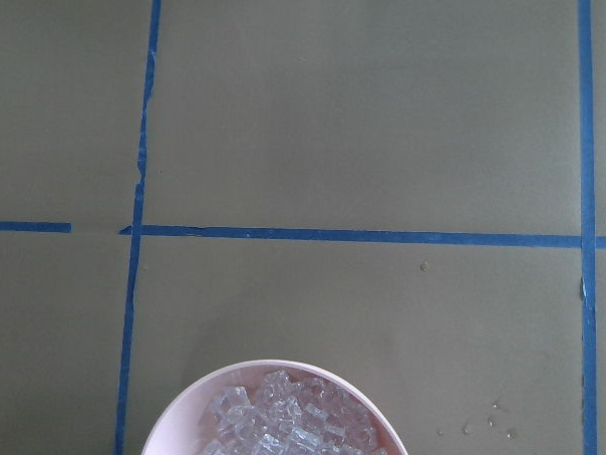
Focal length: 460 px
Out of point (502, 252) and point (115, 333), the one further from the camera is point (115, 333).
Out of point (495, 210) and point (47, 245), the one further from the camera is point (47, 245).
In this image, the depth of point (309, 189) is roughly 0.427 m.
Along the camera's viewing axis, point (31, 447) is 0.458 m out.
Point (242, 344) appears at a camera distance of 0.426 m.
